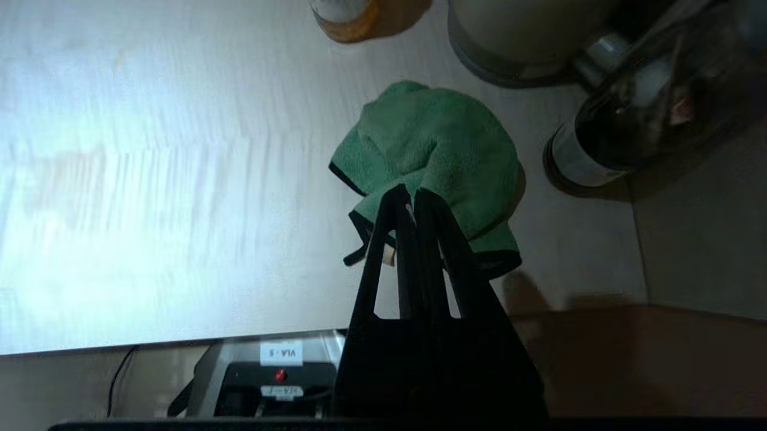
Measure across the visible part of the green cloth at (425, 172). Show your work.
True size: about 17.0 cm
Endpoints: (336, 150), (514, 195)
Size in the image = sqrt((514 - 336)^2 + (195 - 150)^2) = 184 px
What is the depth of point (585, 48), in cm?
31.8
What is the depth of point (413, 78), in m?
0.395
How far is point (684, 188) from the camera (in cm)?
27.4
